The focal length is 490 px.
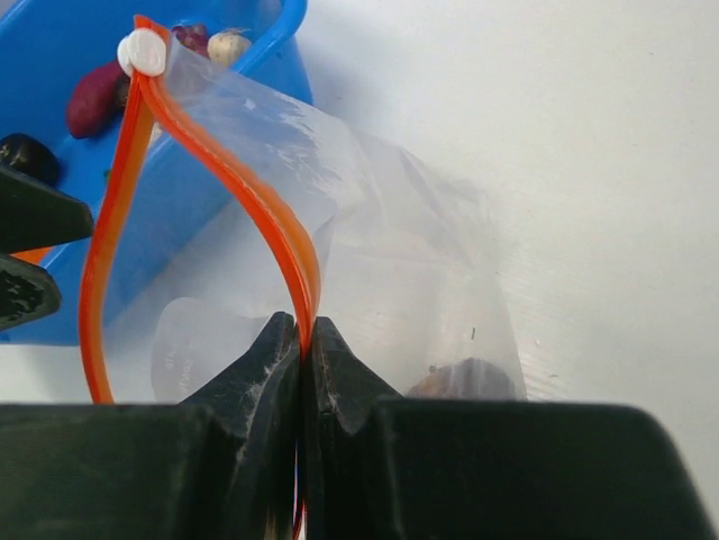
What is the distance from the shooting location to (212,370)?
0.392 meters

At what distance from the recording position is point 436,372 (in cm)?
33.5

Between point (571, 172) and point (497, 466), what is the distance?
1.261 ft

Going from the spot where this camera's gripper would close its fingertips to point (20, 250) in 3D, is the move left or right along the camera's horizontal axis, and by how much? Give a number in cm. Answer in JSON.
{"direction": "left", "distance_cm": 12.7}

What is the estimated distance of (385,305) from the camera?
0.366m

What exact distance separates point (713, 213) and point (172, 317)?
420mm

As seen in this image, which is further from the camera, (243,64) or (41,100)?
(41,100)

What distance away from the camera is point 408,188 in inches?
15.73

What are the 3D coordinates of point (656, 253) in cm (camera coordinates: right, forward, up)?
(19.8, 34.4, 1.1)

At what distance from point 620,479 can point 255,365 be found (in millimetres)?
79

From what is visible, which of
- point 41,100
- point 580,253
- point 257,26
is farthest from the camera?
point 41,100

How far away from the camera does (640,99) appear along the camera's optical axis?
381 millimetres

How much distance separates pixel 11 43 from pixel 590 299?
580 mm

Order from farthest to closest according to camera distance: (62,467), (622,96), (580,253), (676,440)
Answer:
(622,96) → (580,253) → (676,440) → (62,467)

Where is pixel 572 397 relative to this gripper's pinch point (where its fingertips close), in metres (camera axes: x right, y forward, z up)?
(0.155, 0.180, -0.065)

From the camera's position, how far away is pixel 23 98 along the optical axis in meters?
0.491

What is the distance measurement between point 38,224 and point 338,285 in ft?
0.742

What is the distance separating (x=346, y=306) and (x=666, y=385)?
211 millimetres

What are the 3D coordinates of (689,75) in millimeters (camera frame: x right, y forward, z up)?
(240, 377, 142)

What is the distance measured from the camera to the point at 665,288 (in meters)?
0.335

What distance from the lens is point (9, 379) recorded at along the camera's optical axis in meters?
0.457

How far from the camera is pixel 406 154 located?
1.367ft

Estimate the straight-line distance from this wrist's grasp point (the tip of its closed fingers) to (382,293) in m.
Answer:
0.224

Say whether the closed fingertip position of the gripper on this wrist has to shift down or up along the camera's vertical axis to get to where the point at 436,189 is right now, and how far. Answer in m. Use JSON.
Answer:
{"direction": "up", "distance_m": 0.082}

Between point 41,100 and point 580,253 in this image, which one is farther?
point 41,100

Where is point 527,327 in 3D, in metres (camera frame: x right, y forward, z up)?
(0.115, 0.349, -0.040)

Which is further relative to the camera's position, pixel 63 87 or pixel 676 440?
pixel 63 87
